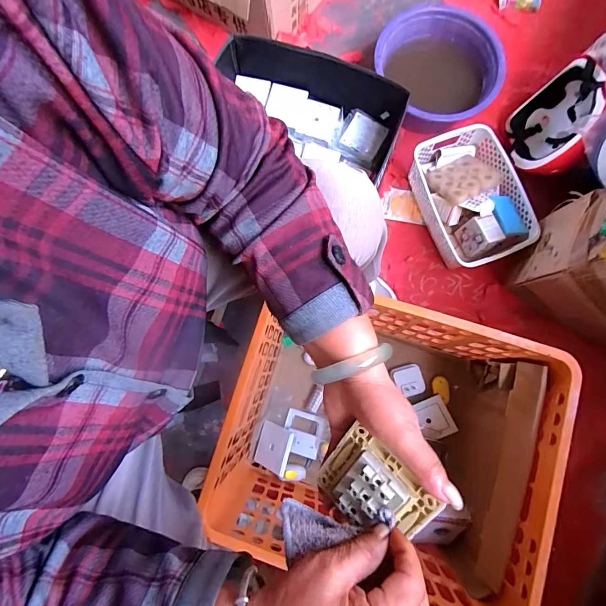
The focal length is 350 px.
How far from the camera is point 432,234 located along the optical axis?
0.806 m

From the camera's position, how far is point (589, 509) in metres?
0.735

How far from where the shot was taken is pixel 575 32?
952mm

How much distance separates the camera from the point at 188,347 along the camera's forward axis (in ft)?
1.083

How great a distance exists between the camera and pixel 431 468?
0.252 m

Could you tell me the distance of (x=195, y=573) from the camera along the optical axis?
0.258m

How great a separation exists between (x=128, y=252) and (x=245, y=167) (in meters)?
0.115

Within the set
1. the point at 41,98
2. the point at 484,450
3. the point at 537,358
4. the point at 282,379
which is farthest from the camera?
the point at 282,379

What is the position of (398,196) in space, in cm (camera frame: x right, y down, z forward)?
(23.0, -25.9, 84.6)

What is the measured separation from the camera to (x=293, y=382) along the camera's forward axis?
75.6 cm

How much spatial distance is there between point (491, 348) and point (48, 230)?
613mm

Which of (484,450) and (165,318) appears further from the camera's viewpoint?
(484,450)

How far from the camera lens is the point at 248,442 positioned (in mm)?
697

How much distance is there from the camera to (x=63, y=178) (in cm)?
17.0

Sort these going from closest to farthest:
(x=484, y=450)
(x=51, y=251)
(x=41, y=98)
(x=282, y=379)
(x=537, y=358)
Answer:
(x=41, y=98)
(x=51, y=251)
(x=537, y=358)
(x=484, y=450)
(x=282, y=379)

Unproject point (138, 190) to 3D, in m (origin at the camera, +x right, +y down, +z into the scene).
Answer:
(-0.105, -0.072, 0.224)

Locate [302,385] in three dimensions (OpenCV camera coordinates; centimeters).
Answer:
(-0.2, 18.0, 76.2)

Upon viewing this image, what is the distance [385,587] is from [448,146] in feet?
2.796

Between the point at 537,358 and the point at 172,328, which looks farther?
the point at 537,358

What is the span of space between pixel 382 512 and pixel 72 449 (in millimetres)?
226

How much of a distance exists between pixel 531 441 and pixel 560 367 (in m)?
0.123

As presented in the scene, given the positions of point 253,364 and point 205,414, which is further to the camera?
point 205,414

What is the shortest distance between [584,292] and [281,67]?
75.4 cm
